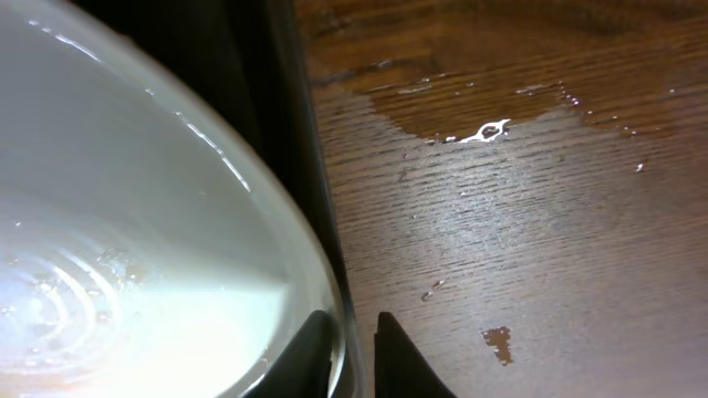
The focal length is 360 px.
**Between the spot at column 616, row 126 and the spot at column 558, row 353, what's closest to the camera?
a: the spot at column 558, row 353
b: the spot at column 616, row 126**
b

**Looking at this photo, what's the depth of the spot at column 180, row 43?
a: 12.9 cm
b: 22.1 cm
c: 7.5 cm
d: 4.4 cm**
c

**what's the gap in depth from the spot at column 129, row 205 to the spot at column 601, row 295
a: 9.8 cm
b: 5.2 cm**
b

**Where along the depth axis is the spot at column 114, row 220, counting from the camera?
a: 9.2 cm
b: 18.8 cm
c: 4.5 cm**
a

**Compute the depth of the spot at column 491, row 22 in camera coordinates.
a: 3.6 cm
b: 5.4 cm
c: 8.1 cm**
c

